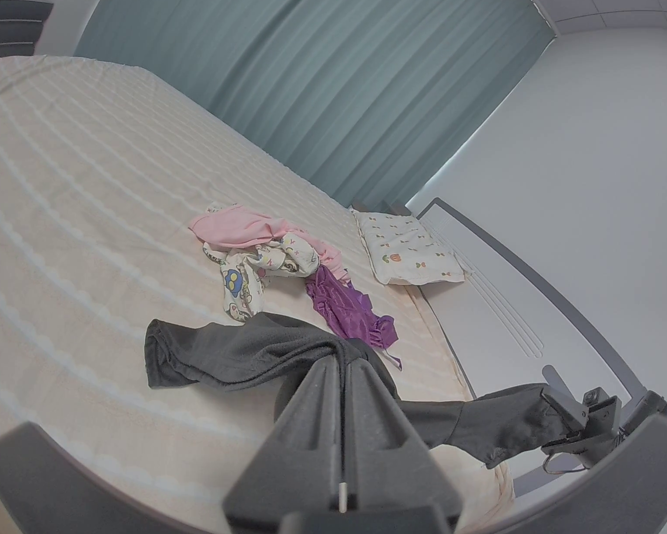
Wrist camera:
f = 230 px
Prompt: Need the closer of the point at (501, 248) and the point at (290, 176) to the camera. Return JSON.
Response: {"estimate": "point at (501, 248)"}

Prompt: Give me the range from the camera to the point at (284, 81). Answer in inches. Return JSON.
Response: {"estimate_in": 47.0}

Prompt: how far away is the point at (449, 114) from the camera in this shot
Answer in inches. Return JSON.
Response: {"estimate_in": 52.1}

